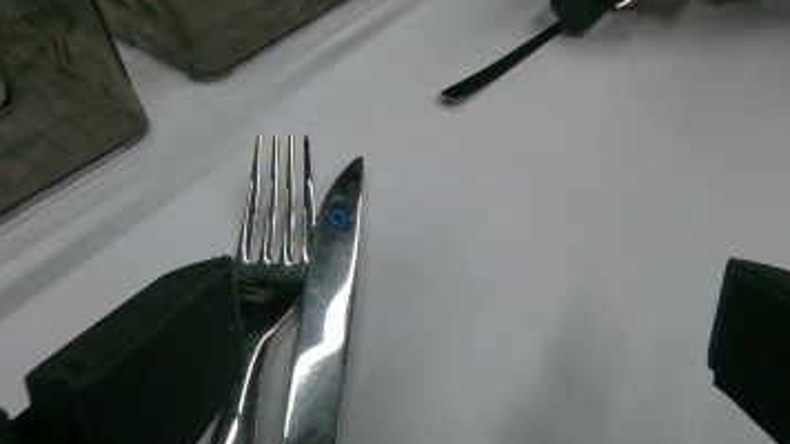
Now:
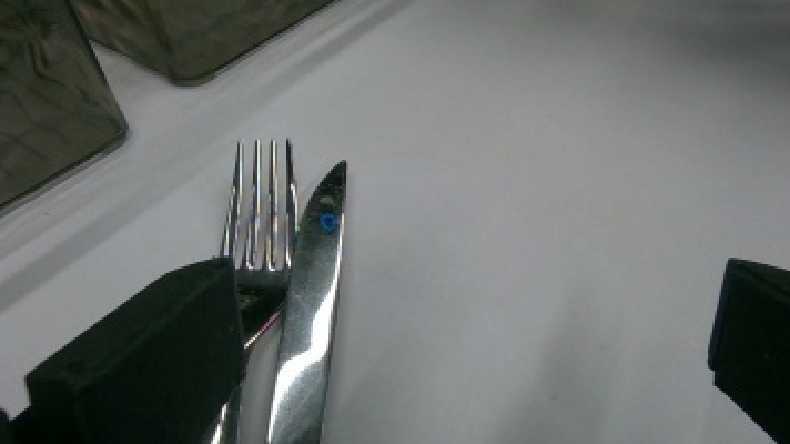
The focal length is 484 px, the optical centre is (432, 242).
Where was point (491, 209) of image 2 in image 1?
[506, 206]
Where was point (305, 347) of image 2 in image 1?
[319, 340]
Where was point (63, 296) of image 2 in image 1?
[85, 287]
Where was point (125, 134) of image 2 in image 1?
[145, 128]
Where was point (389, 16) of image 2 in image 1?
[405, 13]
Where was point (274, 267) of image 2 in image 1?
[291, 261]
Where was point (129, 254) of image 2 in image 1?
[149, 246]
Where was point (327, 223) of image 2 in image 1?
[337, 219]
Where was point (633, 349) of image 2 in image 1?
[648, 348]
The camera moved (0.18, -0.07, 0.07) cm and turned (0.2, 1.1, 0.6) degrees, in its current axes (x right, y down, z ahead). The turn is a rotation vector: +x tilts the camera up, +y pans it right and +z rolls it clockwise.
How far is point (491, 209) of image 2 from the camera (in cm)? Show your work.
In image 1: (506, 206)
Lens distortion: small
Corrected for the turn = (506, 206) rotated by (-0.2, -1.1, -0.6) degrees = (496, 207)
Disparity in x = 496 - 491 = 5 px, too small to triangulate
Depth by eye ≈ 17.6 cm
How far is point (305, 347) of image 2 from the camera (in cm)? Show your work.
In image 1: (319, 340)
Lens distortion: small
Corrected for the turn = (319, 340) rotated by (-0.2, -1.1, -0.6) degrees = (310, 343)
Disparity in x = 310 - 305 = 5 px, too small to triangulate
Depth by eye ≈ 13.1 cm
